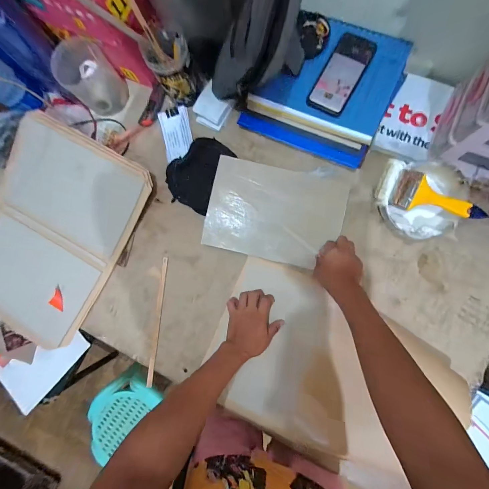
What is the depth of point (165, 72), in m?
0.516
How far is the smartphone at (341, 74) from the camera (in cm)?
53.4
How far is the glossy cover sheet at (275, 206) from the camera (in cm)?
57.3
